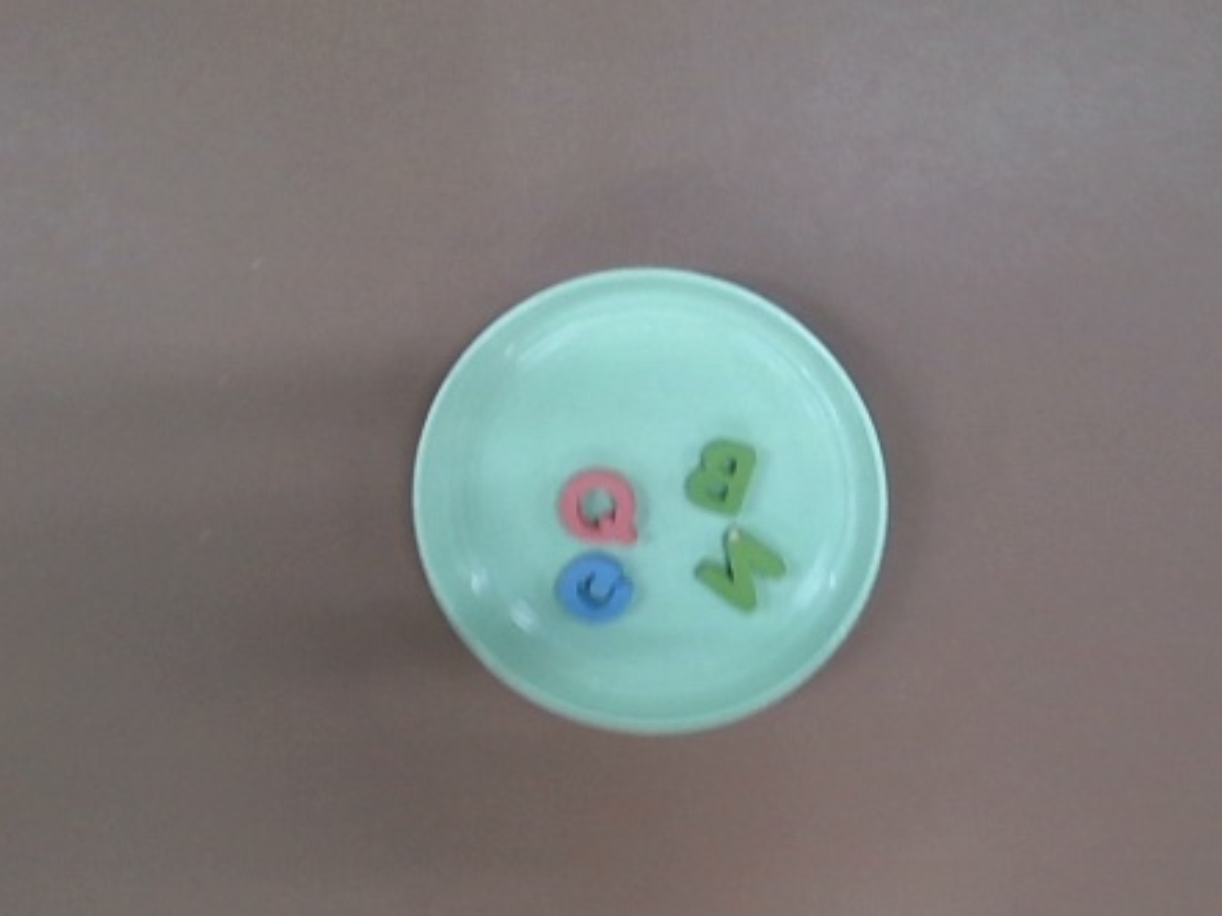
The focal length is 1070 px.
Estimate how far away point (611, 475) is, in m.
0.46
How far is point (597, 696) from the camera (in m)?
0.48
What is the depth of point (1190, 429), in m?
0.46
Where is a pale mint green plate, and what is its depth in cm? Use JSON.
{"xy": [619, 371], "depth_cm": 45.0}
